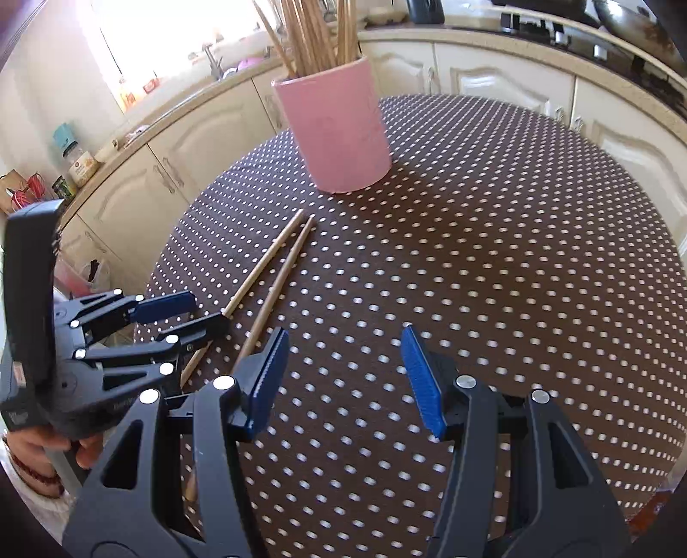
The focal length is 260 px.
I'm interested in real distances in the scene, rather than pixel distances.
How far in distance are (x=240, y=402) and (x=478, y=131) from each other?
1.055ft

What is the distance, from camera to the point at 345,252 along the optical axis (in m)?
0.188

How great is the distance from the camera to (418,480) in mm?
91

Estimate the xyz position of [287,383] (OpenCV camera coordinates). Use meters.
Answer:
(-0.033, 0.069, 0.140)

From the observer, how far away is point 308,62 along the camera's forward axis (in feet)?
0.620

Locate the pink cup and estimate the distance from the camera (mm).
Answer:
(338,128), 182 mm

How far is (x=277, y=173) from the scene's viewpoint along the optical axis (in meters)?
0.286

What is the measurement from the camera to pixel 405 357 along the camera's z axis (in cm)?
10.8

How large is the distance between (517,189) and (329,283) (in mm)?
173

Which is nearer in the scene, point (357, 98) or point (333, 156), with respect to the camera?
point (357, 98)

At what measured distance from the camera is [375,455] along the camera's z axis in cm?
10.5

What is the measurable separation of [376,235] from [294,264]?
64 millimetres

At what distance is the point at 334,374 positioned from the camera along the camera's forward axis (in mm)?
137

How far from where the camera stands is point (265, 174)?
0.294 m

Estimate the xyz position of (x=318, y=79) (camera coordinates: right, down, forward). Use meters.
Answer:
(-0.018, -0.128, 0.149)

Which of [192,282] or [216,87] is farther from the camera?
[216,87]

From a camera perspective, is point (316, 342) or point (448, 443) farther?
point (316, 342)

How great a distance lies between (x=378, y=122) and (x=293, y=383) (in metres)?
0.204
